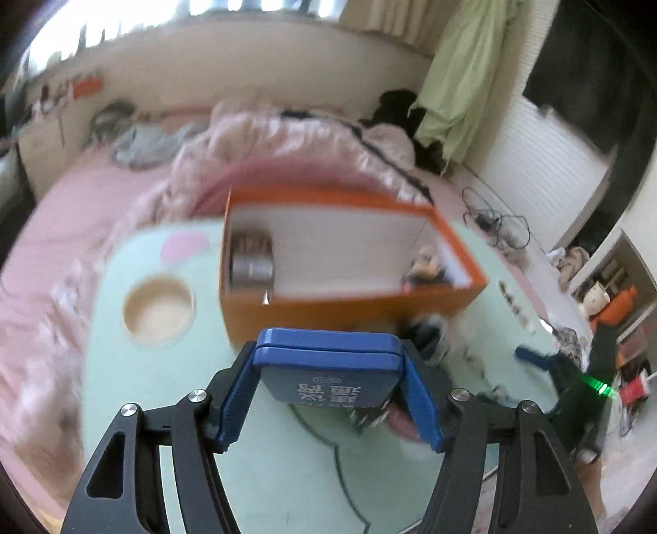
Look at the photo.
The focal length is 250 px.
Locate the mint-green table with one point.
Answer:
<172, 369>
At which pixel can you see an orange box, and how far away, in mm?
Answer:
<329, 304>, 164 millimetres
Compute the depth of pixel <236, 253> in camera coordinates. Use a full sentence.
Answer:
The depth of pixel <236, 253> is 219 millimetres.
